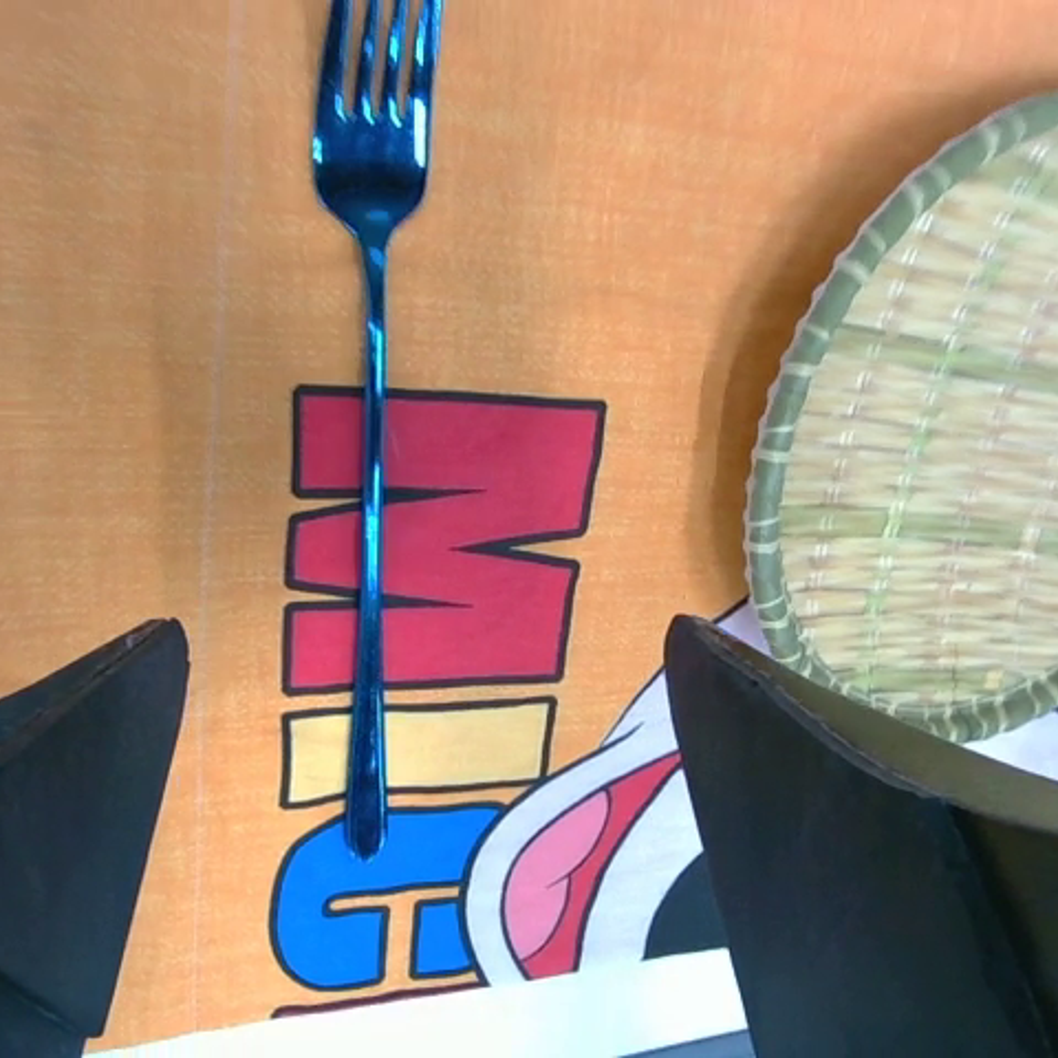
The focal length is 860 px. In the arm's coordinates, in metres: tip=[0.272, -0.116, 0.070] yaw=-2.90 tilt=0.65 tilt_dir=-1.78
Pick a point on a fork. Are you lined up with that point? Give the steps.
Fork: at (373, 439)
Spot straight below the gripper: (350, 547)
Error right in the picture ~ 0.005 m
Error up in the picture ~ 0.025 m
Picture right, in the arm's axes = (cos(yaw), sin(yaw)) = (cos(-2.90), sin(-2.90)) = (-0.971, -0.239)
Picture up, in the arm's axes = (-sin(yaw), cos(yaw)) = (0.239, -0.971)
Move = error right * picture right + error up * picture up = 0.005 * (-0.971, -0.239) + 0.025 * (0.239, -0.971) = (0.001, -0.025) m
Target = tip + move = (0.272, -0.116) + (0.001, -0.025) = (0.273, -0.141) m
Length of the move = sqrt(0.001**2 + (-0.025)**2) = 0.025 m
Lined up (within 0.02 m)? 0.025 >= 0.02, so no
